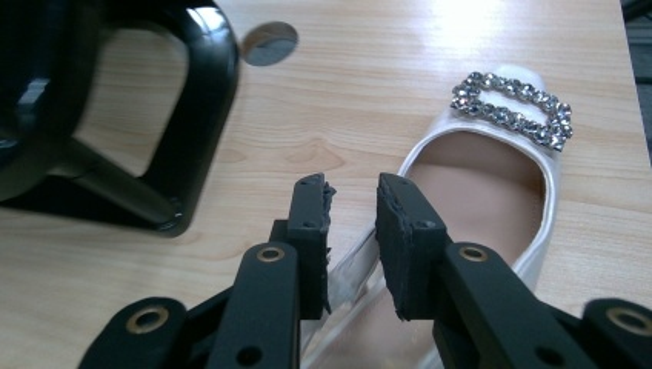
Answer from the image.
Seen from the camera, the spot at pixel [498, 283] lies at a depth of 6 cm.
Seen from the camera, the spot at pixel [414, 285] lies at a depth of 8 cm.
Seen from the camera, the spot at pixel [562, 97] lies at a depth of 21 cm.
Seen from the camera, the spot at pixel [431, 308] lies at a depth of 8 cm.
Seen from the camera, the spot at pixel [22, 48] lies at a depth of 12 cm.
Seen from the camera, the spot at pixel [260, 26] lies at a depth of 28 cm.
